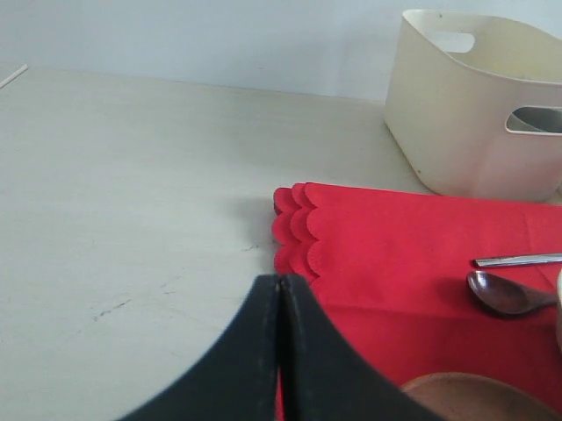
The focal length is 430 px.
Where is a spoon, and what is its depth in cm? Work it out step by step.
Pixel: (504, 296)
Opposite edges: (468, 285), (540, 307)
Size in pixels = sqrt((540 - 468)^2 + (307 - 285)^2) = 75 px
Actual size ≈ 6.0 cm
Distance = focal length * actual size / size in pixels = 430 * 6.0 / 75 = 34.4 cm
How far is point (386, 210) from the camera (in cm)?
40.8
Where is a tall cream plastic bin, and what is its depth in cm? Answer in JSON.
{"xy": [451, 101], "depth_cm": 42.5}
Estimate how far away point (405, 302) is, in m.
0.342
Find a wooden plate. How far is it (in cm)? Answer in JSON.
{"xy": [459, 396], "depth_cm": 27.7}
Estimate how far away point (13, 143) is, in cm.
48.8
